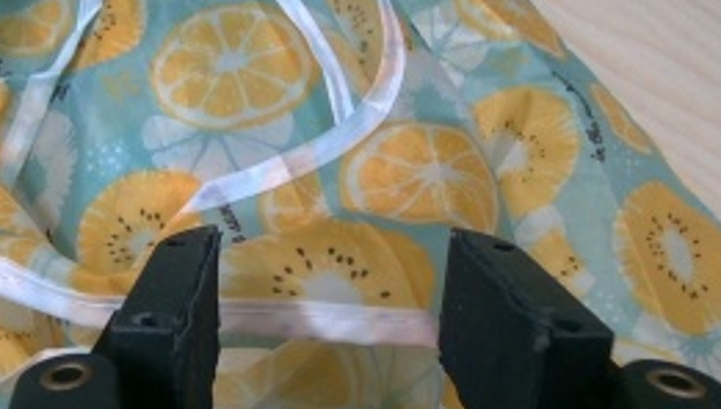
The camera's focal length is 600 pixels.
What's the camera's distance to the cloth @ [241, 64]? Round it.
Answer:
18 centimetres
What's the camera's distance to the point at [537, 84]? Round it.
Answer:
21 centimetres
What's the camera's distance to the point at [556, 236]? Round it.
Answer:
20 centimetres
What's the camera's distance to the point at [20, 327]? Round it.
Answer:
14 centimetres
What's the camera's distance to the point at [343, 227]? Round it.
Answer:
14 centimetres
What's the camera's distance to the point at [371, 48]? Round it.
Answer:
19 centimetres
